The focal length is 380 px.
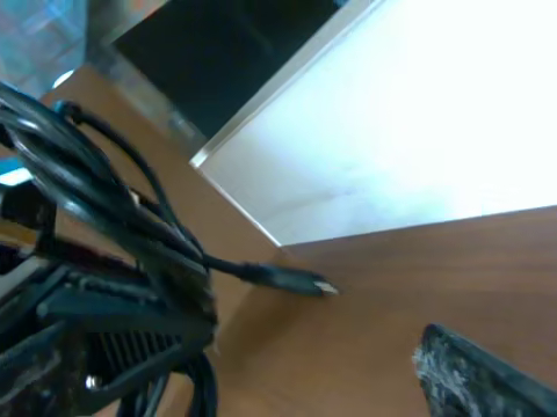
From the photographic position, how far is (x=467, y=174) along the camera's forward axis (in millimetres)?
584

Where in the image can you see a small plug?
(293, 282)

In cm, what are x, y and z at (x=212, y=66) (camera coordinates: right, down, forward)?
(-19.6, -42.3, 110.9)

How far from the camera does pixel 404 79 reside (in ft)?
1.720

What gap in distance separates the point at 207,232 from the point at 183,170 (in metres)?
0.195

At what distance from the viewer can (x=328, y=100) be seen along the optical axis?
0.631 metres

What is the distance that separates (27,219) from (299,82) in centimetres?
54.7

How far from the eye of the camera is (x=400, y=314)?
60.4 centimetres

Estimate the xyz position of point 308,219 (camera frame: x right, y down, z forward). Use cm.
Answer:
(7.4, 2.8, 97.6)

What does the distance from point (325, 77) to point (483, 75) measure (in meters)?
0.226

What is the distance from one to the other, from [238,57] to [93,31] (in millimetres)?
1051

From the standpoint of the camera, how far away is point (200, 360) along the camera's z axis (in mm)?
187

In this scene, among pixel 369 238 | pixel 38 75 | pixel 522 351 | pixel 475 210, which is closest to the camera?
pixel 522 351

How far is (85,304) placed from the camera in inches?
6.72

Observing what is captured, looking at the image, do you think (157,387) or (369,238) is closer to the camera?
(157,387)

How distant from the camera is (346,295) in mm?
745

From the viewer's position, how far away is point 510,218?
0.581 meters

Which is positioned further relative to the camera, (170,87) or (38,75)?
(38,75)
